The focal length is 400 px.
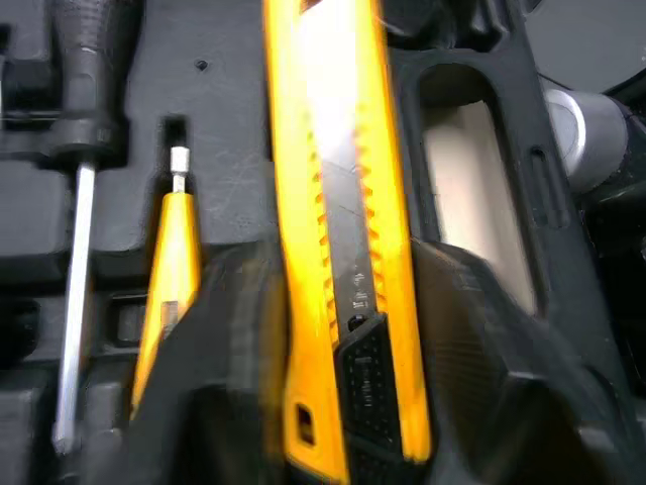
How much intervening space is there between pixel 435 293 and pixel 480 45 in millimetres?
96

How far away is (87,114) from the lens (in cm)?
11.2

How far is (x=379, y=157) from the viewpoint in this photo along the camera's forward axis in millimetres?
90

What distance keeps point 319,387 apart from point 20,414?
0.078 metres

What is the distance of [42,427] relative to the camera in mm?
98

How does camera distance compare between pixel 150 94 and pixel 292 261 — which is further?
pixel 150 94

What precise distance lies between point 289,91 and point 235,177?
0.111ft

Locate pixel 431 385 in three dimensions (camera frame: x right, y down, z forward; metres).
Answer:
(0.023, 0.031, 0.084)

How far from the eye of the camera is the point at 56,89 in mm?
123

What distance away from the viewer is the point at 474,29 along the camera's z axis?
0.129 m

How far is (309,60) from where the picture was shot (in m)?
0.092

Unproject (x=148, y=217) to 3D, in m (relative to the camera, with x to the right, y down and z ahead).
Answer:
(-0.049, -0.007, 0.112)

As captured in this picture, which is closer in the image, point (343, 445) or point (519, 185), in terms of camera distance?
point (343, 445)

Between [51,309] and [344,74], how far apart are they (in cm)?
10.3

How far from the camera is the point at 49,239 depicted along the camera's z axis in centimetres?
10.9

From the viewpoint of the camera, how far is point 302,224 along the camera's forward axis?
0.283ft

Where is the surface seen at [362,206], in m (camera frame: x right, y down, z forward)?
(0.009, -0.008, 0.089)

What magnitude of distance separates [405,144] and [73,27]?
0.104 m

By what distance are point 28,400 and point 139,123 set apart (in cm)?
8.0

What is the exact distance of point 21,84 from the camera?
0.122 metres

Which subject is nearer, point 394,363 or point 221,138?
point 394,363
